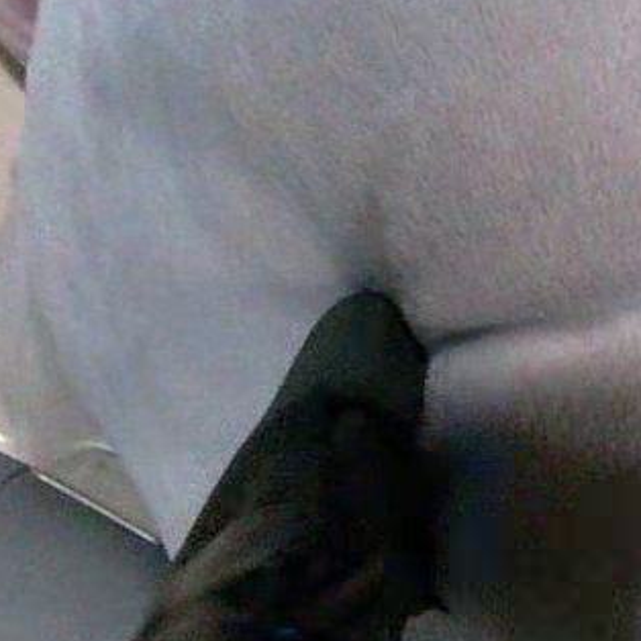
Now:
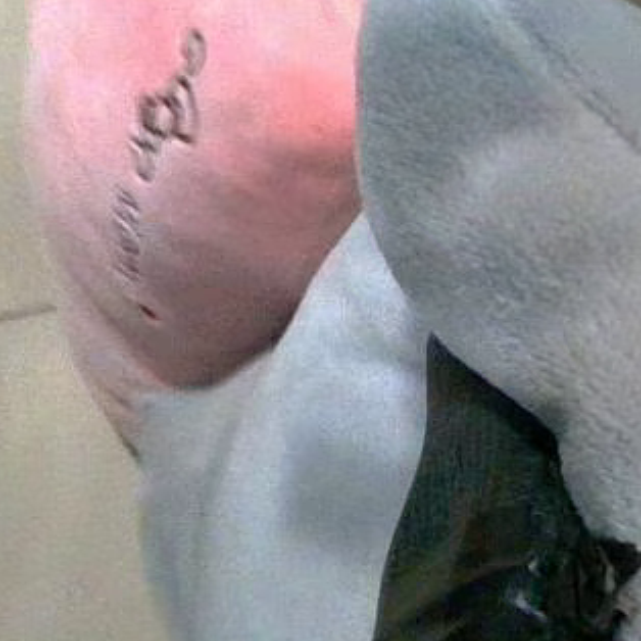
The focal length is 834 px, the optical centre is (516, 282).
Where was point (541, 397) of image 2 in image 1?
moved
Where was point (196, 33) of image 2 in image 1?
out of view
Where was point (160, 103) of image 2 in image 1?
out of view
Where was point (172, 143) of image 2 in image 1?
out of view
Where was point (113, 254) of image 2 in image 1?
out of view
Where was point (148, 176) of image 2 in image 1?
out of view
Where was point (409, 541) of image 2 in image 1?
on the gripper
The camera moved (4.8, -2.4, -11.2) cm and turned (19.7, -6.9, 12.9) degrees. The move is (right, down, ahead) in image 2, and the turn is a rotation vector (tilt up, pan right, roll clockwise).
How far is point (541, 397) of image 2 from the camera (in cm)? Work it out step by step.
Match in image 1: it moved, so can't triangulate
Estimated depth: about 6.2 cm
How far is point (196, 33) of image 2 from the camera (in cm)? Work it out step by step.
Match in image 1: out of view, so can't triangulate
Estimated depth: about 26.2 cm
